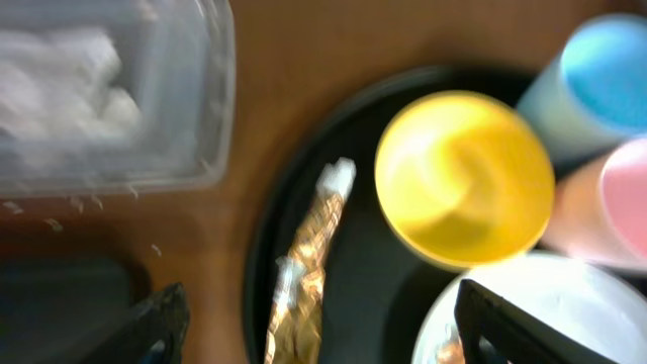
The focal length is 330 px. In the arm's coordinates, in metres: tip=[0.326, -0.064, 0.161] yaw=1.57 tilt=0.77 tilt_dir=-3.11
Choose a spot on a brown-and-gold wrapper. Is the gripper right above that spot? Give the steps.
Brown-and-gold wrapper: pixel (308, 268)
Where the gripper would land: (329, 292)
Gap right in the picture ≈ -0.014 m
Gap up in the picture ≈ 0.017 m
Picture right, in the arm's axes = (cos(yaw), sin(yaw)) = (cos(1.57), sin(1.57)) = (0.001, 1.000)
Picture up, in the arm's axes = (-sin(yaw), cos(yaw)) = (-1.000, 0.001)
Move = gap right · picture right + gap up · picture up = -0.014 · (0.001, 1.000) + 0.017 · (-1.000, 0.001) = (-0.017, -0.014) m
New position = tip + move = (0.326, -0.064) + (-0.017, -0.014) = (0.309, -0.078) m
Distance to move = √((-0.017)² + (-0.014)²) = 0.022 m
Lined up (within 0.02 m)? 0.022 ≥ 0.02, so no
